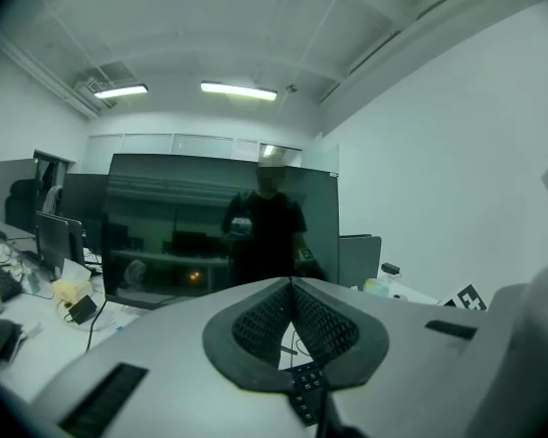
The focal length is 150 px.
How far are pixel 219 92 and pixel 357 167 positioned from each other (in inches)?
134.61

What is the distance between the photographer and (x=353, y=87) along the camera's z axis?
215.3 centimetres

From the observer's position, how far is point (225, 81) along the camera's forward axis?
8.837ft

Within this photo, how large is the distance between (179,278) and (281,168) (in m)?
0.378

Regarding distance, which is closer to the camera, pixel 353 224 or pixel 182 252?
pixel 182 252

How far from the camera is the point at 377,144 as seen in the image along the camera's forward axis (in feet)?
4.995

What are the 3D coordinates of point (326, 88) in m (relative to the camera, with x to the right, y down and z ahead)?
(1.238, -3.231, 2.841)

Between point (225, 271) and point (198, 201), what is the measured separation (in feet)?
0.589

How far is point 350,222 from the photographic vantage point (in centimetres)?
206.8

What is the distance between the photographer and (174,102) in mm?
2569

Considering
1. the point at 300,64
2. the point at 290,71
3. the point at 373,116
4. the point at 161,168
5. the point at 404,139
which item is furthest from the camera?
the point at 290,71

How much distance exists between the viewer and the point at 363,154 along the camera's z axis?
5.836 ft

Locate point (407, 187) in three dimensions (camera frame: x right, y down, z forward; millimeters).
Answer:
(1364, -302, 1191)

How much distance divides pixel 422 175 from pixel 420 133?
446mm

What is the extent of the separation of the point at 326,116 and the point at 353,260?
3954 millimetres

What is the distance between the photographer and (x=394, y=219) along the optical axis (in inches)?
53.77

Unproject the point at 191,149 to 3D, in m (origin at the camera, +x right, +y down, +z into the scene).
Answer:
(-1.775, -1.437, 2.848)

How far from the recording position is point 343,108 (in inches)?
99.00

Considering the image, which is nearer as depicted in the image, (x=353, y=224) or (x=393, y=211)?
(x=393, y=211)

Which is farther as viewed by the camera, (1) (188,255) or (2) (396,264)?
(2) (396,264)

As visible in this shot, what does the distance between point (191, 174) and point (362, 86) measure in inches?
131.77

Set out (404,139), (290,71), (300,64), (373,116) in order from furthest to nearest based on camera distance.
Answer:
(290,71)
(300,64)
(373,116)
(404,139)

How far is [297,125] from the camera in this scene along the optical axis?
3.275m
